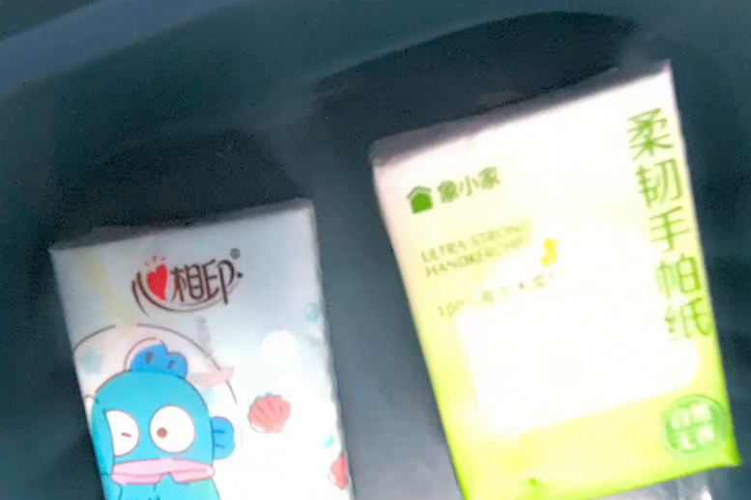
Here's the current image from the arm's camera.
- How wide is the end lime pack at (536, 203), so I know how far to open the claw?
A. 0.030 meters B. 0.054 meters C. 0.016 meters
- B
